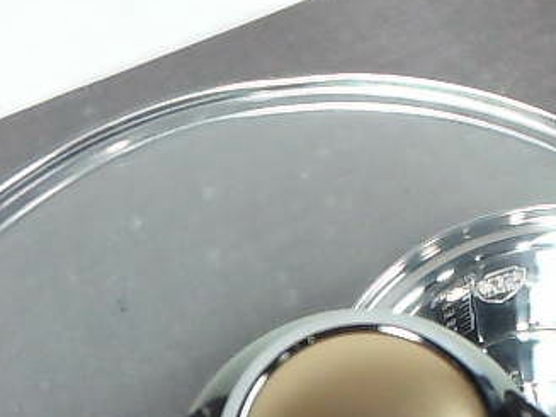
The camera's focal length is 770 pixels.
From the surface at (446, 348), how far is the surface at (259, 45)? I need it in inches. Round it. Reply in plain English.
Straight-line distance, the surface at (446, 348) to the surface at (259, 45): 28 in.

From the surface at (72, 213), how far is the surface at (7, 60)? I need it in inches. Round it. Reply in plain English.
Straight-line distance, the surface at (72, 213) to the surface at (7, 60): 24 in.

From the surface at (318, 405), how far is the surface at (16, 194)? I need it in inches. Round it. Reply in plain English.
Straight-line distance, the surface at (318, 405) to the surface at (16, 194): 4 in.

What is the depth value of the surface at (16, 194)? I need it in inches. Round it. Answer in a sentence.
The scene depth at the surface at (16, 194) is 8 in.

What's the range from the camera to the surface at (259, 45)? I need it in inches. Round it. Answer in a sentence.
The photo places the surface at (259, 45) at a depth of 31 in.

Camera distance of the surface at (89, 109)? I need it in inches. Round it. Answer in a sentence.
Along the camera's viewing axis, the surface at (89, 109) is 31 in out.

Note to self: check how much farther the surface at (7, 60) is from the camera than the surface at (446, 348). I need it in inches. Round it. Answer in a sentence.
The offset in depth of the surface at (7, 60) relative to the surface at (446, 348) is 26 in.

Is the surface at (318, 405) more remote from the camera than the surface at (72, 213)? (Y/N)
N

